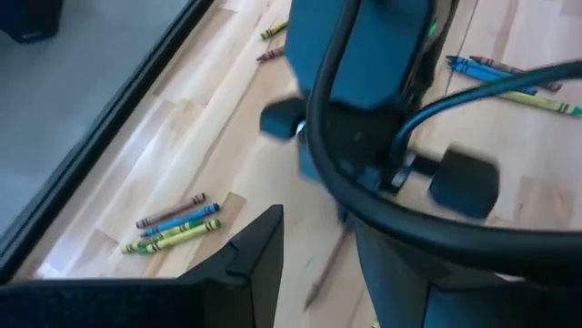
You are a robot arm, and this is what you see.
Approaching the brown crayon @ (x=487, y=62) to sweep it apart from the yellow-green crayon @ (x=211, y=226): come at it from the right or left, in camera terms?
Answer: left
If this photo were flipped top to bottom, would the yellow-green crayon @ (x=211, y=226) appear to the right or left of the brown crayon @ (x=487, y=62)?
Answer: left
